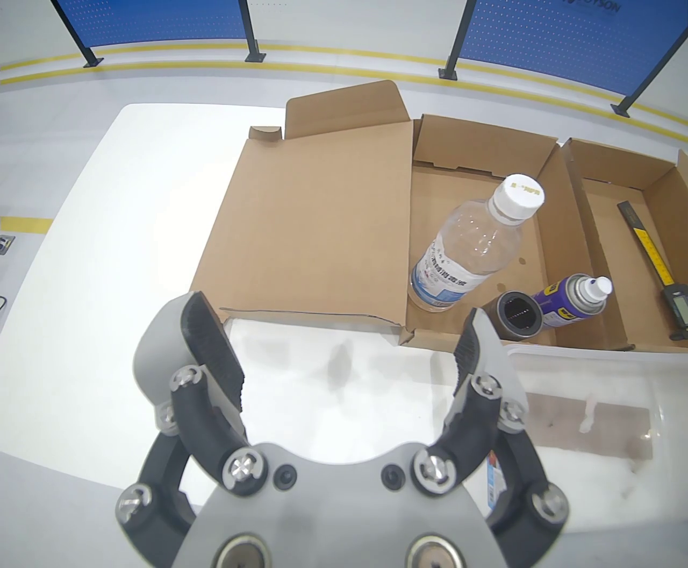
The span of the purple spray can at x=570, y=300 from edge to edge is 1.7 inches.
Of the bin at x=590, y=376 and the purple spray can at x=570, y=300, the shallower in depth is the purple spray can.
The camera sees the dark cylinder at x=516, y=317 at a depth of 10.7 inches.
